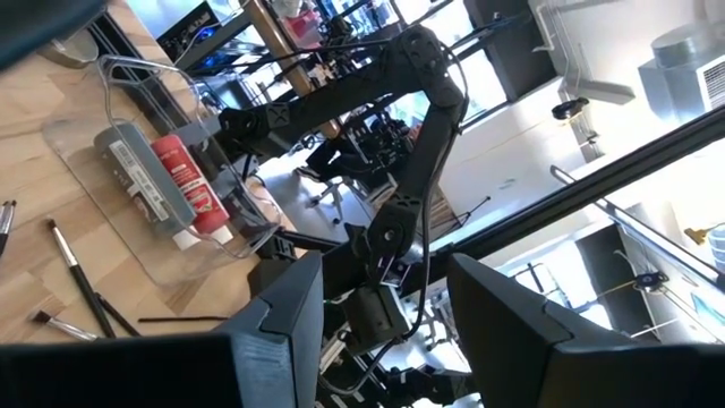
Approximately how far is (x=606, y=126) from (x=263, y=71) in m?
3.675

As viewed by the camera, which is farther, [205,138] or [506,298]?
[205,138]

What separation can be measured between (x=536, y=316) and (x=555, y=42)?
5092 millimetres

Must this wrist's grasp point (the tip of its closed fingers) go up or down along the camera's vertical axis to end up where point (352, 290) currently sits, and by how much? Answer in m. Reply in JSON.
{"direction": "down", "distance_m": 0.081}

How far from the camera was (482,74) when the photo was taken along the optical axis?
180.06 inches

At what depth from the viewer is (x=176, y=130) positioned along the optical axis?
22.31 inches

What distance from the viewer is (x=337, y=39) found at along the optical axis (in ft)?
6.088

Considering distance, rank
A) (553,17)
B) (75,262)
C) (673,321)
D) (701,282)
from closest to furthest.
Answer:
1. (75,262)
2. (701,282)
3. (553,17)
4. (673,321)

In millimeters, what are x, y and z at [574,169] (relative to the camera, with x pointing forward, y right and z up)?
(4542, 2617, 474)

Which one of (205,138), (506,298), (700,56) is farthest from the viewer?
(700,56)

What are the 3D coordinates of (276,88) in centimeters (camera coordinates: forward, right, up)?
(299.0, -71.7, 96.7)

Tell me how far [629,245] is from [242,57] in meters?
5.115

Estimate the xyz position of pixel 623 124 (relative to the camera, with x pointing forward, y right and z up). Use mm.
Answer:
(3733, 2660, 857)

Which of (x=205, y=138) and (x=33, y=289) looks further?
(x=205, y=138)

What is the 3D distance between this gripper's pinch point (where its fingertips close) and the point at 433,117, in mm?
376

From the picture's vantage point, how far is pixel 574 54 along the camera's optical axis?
13.196ft

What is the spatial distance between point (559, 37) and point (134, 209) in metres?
4.888

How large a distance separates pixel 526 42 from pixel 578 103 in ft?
3.201

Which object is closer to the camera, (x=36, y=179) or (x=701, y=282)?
(x=36, y=179)

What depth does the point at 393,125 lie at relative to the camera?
7.119 feet

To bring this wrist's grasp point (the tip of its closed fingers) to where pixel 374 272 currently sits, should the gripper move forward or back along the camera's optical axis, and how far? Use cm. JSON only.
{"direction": "forward", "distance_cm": 31.2}

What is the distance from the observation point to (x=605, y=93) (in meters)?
3.697

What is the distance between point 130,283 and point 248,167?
0.989 feet

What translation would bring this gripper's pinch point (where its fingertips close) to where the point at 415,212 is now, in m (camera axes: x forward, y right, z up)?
(0.323, 0.049, 0.013)

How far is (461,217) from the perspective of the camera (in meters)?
4.845

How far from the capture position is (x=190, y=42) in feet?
7.151

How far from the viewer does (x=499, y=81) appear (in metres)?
4.557
